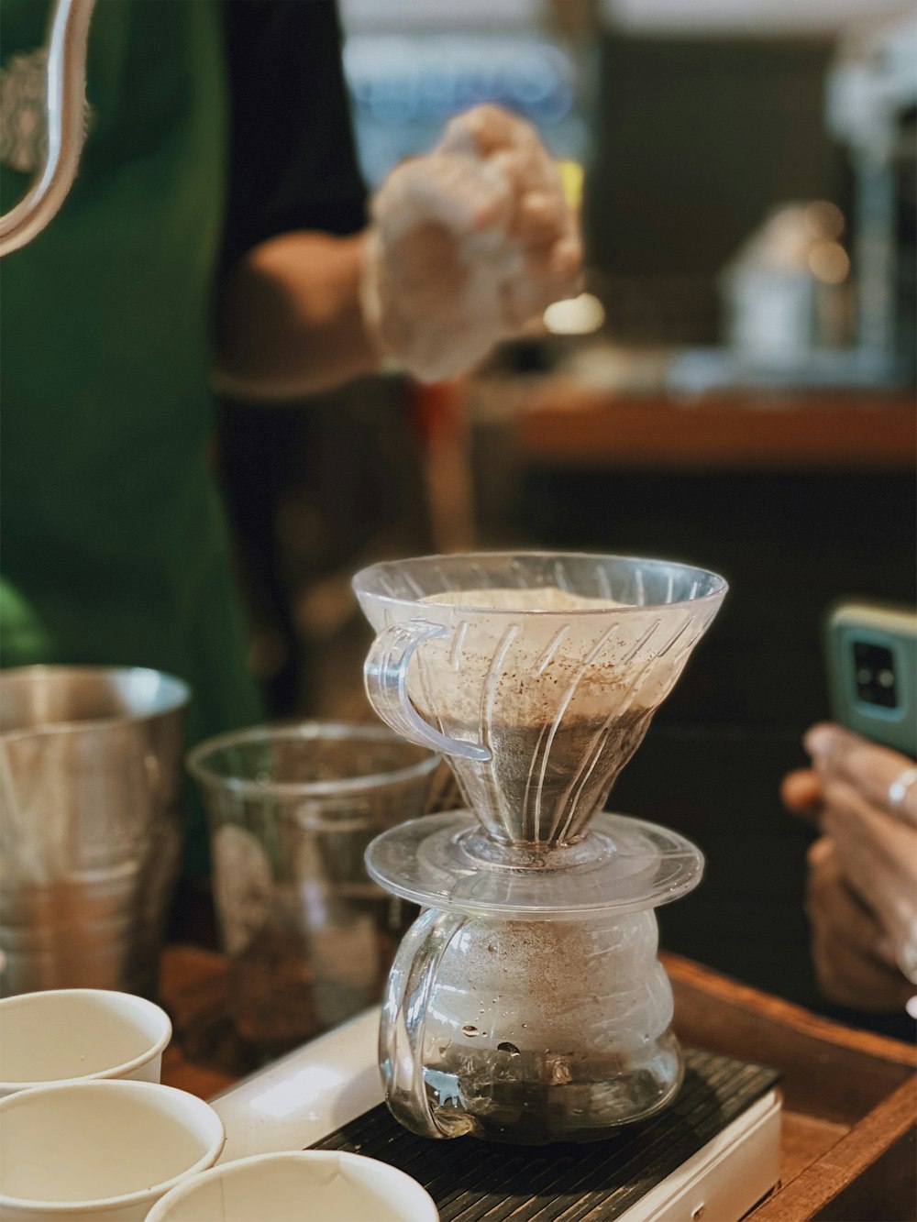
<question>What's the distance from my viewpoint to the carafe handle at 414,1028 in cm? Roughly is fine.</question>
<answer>67 centimetres.</answer>
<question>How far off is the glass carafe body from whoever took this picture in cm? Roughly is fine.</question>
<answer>67 centimetres.</answer>
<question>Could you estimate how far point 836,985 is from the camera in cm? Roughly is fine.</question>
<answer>99 centimetres.</answer>
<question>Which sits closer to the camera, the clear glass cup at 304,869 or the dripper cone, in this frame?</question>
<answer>The dripper cone.</answer>
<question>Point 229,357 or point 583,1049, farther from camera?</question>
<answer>Point 229,357.</answer>
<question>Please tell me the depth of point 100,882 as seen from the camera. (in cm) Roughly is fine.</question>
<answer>81 centimetres.</answer>
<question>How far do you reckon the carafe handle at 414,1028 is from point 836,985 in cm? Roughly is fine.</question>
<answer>37 centimetres.</answer>
